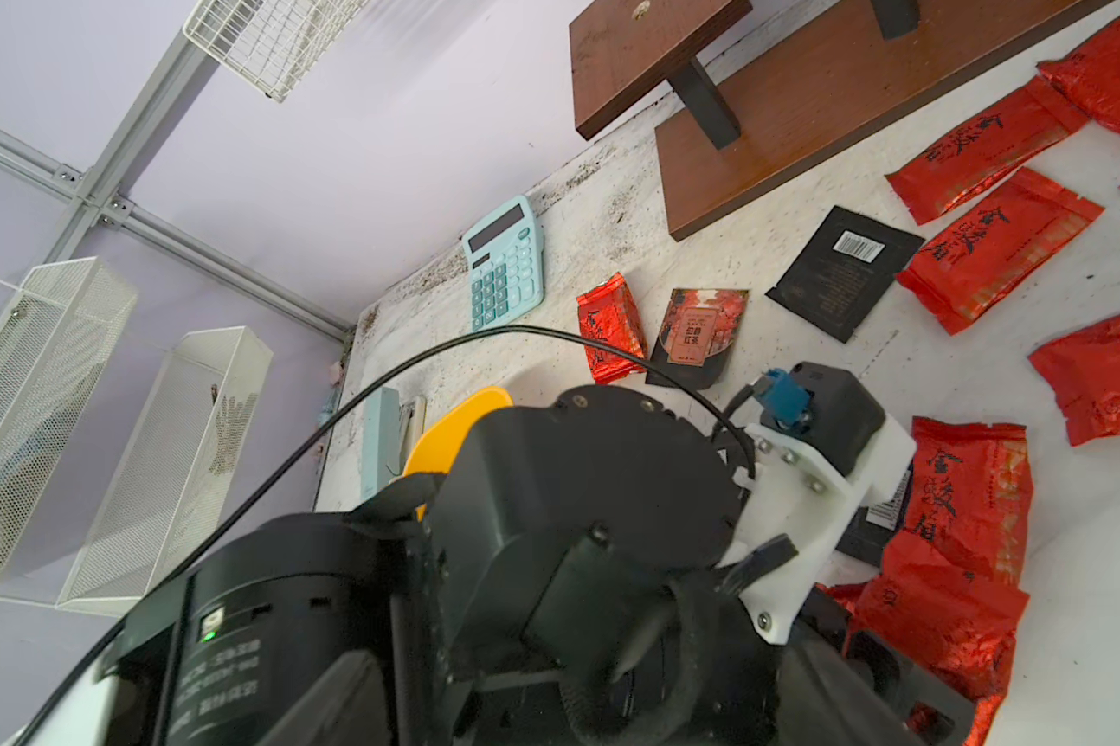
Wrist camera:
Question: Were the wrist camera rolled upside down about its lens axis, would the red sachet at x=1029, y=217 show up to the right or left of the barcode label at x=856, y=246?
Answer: Left

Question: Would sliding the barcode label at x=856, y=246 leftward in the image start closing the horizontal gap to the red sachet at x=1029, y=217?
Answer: No

